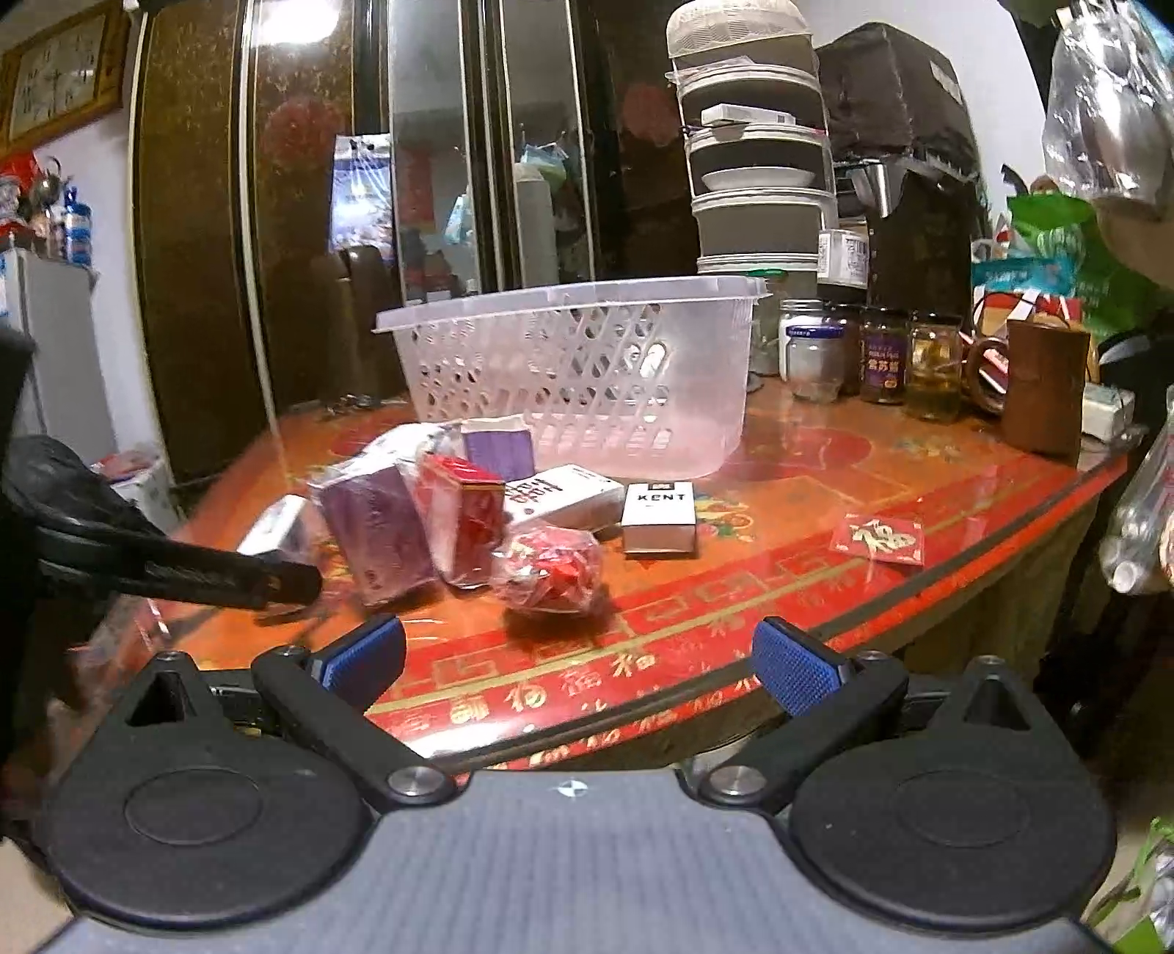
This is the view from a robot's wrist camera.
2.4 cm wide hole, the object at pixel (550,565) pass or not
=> No.
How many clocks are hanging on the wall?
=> One clock
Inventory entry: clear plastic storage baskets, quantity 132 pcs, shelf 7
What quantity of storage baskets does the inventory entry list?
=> 132 pcs
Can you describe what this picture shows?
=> A gripper faces a shiny red and orange table holding a clear plastic basket, several small packs and boxes, jars and a brown mug, with dark cabinet doors behind.
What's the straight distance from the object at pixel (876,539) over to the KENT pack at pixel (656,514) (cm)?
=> 12.1
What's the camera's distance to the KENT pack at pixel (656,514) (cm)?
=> 27.1
